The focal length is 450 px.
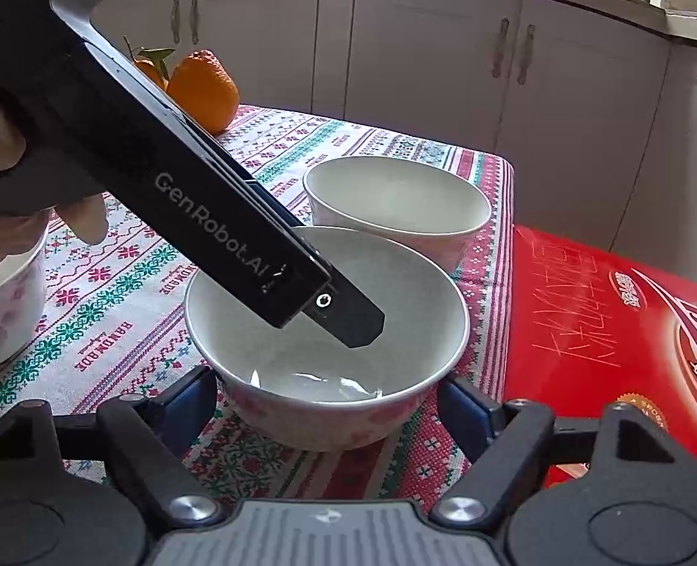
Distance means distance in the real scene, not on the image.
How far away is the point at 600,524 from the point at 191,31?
1.29 meters

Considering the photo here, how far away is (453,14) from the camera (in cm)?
87.4

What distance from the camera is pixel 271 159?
42.0 cm

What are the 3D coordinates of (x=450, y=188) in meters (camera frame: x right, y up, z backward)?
(0.066, 0.060, -0.287)

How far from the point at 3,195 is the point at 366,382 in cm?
15.0

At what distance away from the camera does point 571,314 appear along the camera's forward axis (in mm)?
284

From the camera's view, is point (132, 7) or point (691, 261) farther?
point (132, 7)

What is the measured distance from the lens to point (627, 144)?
2.994ft

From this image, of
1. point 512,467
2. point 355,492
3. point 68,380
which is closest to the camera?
point 512,467

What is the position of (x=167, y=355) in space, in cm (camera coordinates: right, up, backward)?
(-8.7, -3.6, -20.8)

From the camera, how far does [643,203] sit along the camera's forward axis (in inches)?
35.60

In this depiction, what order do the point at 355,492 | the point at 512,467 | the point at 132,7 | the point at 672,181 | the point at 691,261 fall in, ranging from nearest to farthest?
the point at 512,467
the point at 355,492
the point at 691,261
the point at 672,181
the point at 132,7

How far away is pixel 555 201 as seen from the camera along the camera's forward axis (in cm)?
105.3

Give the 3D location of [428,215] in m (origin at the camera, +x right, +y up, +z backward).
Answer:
(0.052, 0.044, -0.293)

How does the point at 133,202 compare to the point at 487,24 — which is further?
the point at 487,24

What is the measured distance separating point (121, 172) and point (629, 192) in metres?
1.18

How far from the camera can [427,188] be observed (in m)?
0.30

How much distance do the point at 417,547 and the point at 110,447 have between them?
64mm

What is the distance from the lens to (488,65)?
0.92 meters

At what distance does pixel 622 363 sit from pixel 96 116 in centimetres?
29.4

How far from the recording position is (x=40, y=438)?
6.7 cm

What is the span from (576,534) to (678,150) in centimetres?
99.5

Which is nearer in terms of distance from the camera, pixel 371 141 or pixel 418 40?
pixel 371 141
